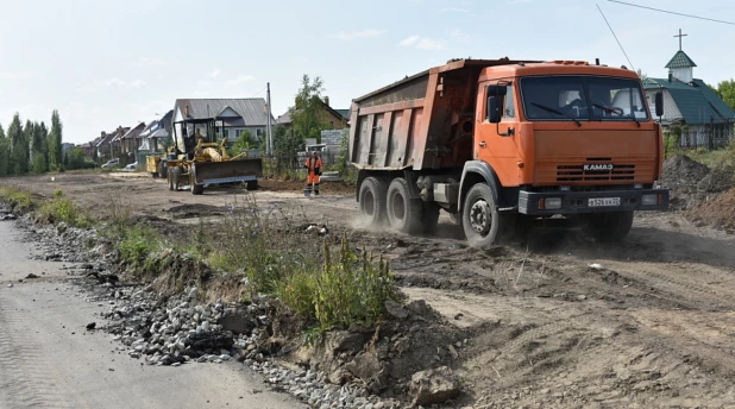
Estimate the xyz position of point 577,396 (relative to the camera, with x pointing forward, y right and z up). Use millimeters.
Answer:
(4629, 1328, -1215)

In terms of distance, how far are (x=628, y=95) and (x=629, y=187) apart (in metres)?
1.25

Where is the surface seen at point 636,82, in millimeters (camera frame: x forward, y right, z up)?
(10070, 3707, 1678)

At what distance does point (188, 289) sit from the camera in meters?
8.44

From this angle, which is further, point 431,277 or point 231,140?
point 231,140

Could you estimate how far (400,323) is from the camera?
228 inches

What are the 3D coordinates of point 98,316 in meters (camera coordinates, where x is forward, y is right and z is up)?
(8.13, -2.99, -1.25)

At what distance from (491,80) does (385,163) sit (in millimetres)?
3330

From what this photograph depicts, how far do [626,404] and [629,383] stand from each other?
27cm

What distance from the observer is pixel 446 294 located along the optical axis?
7.45 m

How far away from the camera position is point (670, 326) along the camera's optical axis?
578cm

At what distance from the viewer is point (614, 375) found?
480 centimetres

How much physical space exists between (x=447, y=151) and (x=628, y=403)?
723 cm

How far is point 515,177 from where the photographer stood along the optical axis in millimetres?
9430

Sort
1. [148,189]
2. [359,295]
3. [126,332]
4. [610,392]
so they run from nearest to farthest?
[610,392] → [359,295] → [126,332] → [148,189]

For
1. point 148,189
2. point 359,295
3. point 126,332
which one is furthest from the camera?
point 148,189

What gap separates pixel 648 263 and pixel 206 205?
1389cm

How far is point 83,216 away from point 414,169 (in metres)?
8.84

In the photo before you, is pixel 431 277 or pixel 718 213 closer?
pixel 431 277

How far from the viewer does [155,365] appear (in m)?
6.25

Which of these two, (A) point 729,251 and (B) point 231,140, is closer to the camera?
(A) point 729,251

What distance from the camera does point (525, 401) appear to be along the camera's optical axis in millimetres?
4715

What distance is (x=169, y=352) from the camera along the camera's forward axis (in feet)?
21.3
